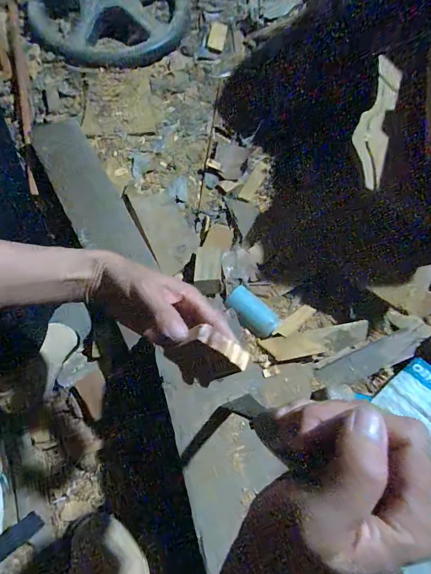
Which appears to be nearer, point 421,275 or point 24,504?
point 24,504

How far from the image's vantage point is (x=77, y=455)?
510 millimetres

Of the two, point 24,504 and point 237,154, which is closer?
point 24,504

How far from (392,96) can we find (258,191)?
285 mm

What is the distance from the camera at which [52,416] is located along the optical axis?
0.520 metres

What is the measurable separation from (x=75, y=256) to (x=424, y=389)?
0.556m

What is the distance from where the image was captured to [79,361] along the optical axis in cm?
56.9

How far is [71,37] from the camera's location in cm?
77.6

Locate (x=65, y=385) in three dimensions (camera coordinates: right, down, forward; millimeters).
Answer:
(-234, 153, 531)

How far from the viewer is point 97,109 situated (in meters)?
0.727

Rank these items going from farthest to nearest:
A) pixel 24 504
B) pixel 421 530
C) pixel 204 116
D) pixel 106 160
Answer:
1. pixel 204 116
2. pixel 106 160
3. pixel 24 504
4. pixel 421 530

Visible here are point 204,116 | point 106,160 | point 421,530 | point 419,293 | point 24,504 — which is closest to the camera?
point 421,530

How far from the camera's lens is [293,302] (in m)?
0.645

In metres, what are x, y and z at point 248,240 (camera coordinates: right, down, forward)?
(0.066, -0.093, 0.676)

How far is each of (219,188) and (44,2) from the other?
61.0cm

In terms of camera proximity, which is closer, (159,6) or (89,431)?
(89,431)

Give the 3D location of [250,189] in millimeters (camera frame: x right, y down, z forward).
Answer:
(74, -210, 735)

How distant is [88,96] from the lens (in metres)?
0.735

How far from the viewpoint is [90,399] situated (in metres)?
0.535

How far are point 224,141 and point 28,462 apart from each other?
70.4 centimetres

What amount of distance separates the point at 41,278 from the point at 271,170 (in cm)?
60.0

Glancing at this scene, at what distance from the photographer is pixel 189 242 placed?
26.15 inches

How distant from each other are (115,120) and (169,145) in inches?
4.92
